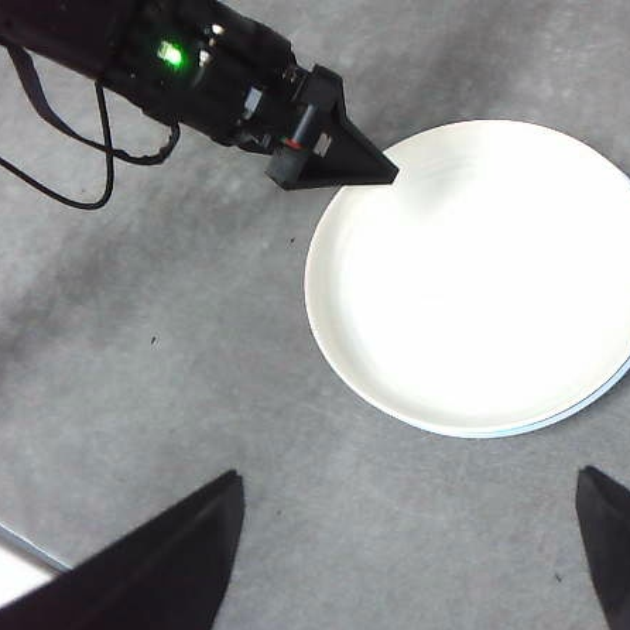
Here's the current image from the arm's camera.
1. is it lined up with the white plate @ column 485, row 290 within 4 centimetres or not
no
2. Given the gripper's current pointing direction, how far ahead of the fingertips is the white plate? Say it as you would aloud.
twenty-seven centimetres
